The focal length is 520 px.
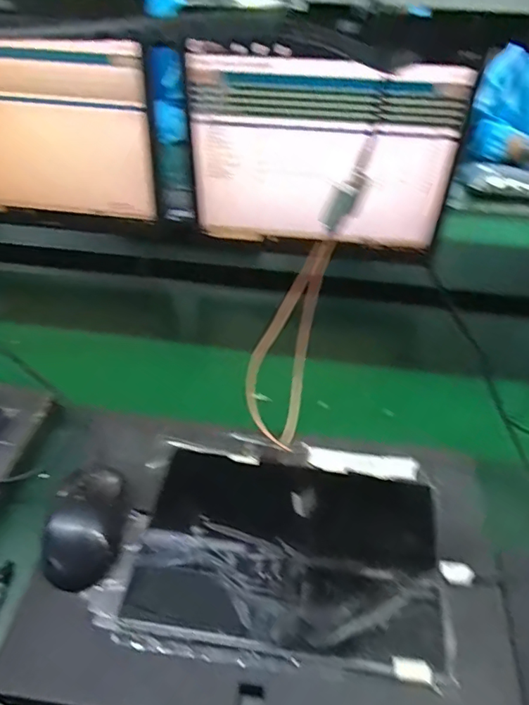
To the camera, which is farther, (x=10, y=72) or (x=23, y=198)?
(x=23, y=198)

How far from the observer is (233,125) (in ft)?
2.17

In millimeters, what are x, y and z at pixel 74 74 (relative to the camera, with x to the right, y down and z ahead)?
(-278, -407, 759)

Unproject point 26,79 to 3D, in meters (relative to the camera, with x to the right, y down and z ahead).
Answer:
(-0.337, -0.386, 0.733)

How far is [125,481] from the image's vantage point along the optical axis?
1.562 ft

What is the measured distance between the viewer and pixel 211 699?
1.215 ft

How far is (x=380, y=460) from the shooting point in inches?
20.26

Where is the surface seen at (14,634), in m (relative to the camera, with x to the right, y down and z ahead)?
(-0.191, 0.215, 0.394)

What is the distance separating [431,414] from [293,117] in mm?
405

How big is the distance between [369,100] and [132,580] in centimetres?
58.8

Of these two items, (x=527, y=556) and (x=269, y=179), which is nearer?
(x=527, y=556)

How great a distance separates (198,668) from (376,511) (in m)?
0.46

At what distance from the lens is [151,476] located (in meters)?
0.49

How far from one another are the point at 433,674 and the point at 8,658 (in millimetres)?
312

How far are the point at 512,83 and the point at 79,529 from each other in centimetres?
128.8

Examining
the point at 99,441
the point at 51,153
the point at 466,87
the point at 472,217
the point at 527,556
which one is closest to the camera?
the point at 527,556

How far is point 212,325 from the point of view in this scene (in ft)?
2.91

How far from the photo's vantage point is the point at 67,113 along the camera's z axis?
0.72m

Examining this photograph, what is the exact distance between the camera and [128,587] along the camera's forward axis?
1.372 feet

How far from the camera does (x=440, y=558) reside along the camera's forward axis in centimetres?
44.0

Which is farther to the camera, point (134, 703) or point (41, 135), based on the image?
point (41, 135)

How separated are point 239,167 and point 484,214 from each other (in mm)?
667

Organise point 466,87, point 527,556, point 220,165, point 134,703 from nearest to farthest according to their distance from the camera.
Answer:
1. point 134,703
2. point 527,556
3. point 466,87
4. point 220,165
